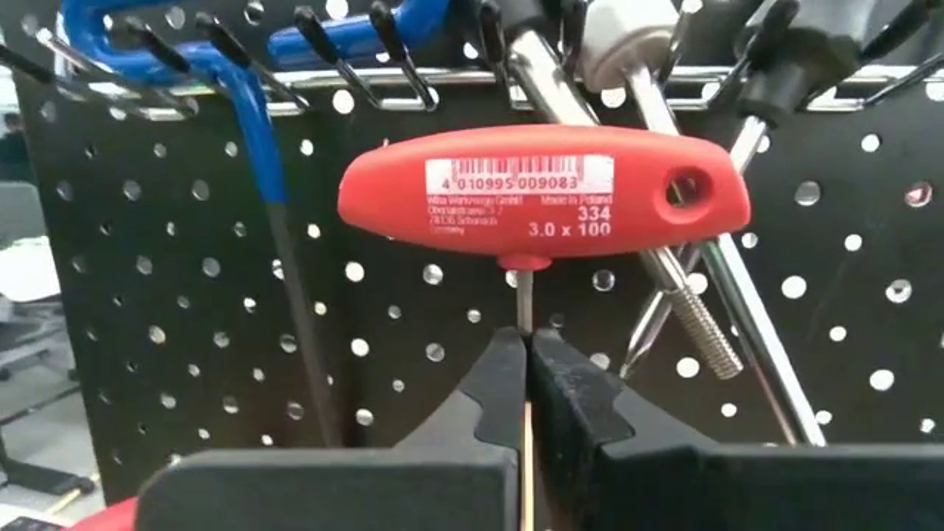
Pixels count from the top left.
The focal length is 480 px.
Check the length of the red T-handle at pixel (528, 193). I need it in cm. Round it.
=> Around 8 centimetres.
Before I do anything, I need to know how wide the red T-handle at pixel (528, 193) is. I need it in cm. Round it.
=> Around 3 centimetres.
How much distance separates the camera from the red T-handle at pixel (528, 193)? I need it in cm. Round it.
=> Around 9 centimetres.
